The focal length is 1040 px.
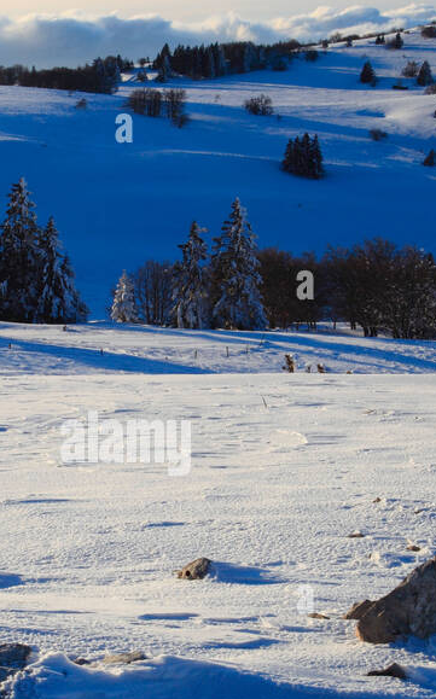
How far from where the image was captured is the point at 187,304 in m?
52.2

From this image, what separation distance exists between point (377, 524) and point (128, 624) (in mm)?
2288

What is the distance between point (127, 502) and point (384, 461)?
2.43m

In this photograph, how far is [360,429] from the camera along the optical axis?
10765 mm

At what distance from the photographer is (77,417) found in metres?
12.7

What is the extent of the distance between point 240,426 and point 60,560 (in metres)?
6.09

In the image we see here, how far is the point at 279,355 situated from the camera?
1191 inches

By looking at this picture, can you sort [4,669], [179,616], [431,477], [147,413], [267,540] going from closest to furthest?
[4,669], [179,616], [267,540], [431,477], [147,413]

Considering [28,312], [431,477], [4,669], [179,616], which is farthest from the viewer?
[28,312]

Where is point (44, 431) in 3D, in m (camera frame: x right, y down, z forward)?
(-1.90, 0.89, 11.23)

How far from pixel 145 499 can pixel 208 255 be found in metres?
44.9

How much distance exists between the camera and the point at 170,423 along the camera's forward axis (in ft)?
39.5

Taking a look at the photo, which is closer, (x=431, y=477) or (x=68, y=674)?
(x=68, y=674)

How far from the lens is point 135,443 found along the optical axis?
1012cm

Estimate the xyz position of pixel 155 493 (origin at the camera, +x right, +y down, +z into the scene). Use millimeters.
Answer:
(-444, 1018, 7318)

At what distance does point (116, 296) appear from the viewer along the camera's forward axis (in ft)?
196

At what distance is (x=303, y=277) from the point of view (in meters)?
42.8

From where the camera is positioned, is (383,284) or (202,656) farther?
(383,284)

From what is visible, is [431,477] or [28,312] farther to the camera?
[28,312]

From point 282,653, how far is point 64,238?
75600mm

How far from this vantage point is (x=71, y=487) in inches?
304

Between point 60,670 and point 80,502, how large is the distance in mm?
3540

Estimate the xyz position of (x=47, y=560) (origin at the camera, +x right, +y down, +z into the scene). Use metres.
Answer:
(-0.94, 1.16, 5.59)
